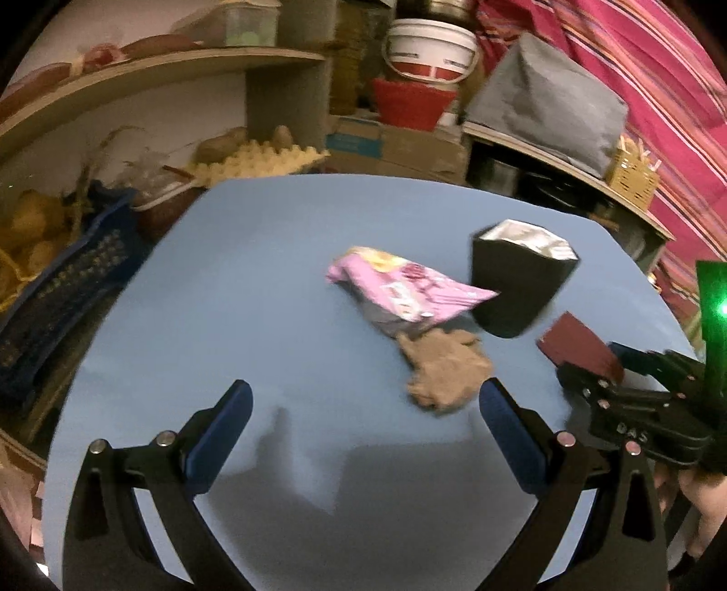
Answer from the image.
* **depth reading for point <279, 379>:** 6.2 inches.
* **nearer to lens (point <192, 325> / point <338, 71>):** Point <192, 325>.
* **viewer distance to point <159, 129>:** 16.0 inches.
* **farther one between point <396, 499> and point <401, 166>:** Point <401, 166>.
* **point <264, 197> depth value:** 12.6 inches.
